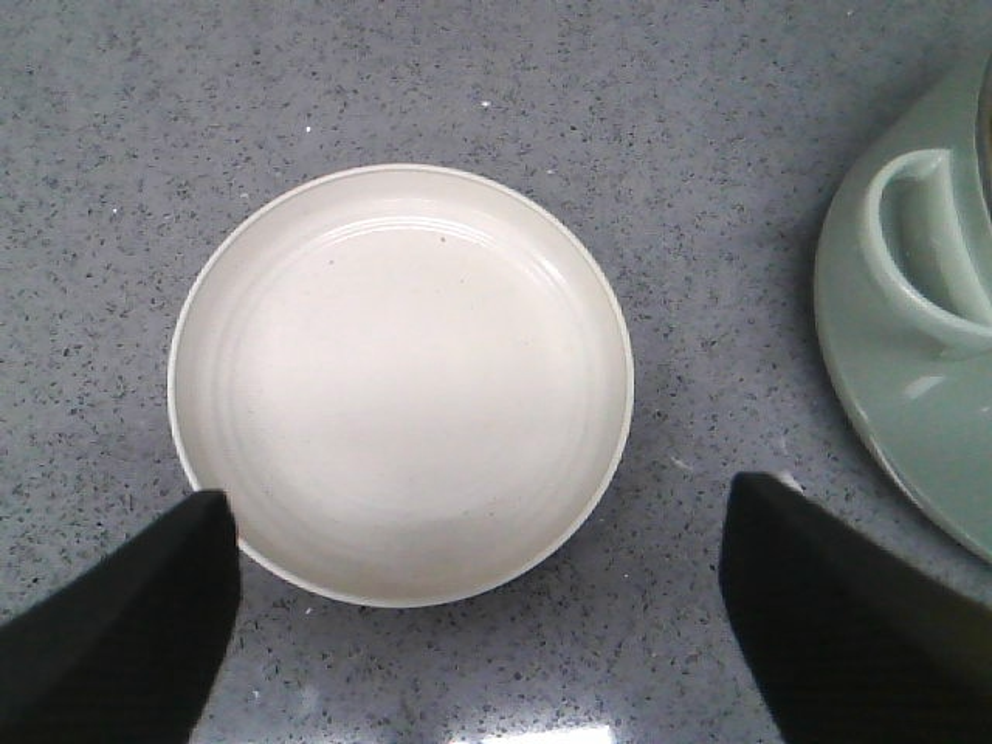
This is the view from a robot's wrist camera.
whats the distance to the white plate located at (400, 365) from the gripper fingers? The gap is 23.5 cm.
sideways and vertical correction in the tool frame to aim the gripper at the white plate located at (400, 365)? Move the gripper 3.3 cm left and 6.8 cm down.
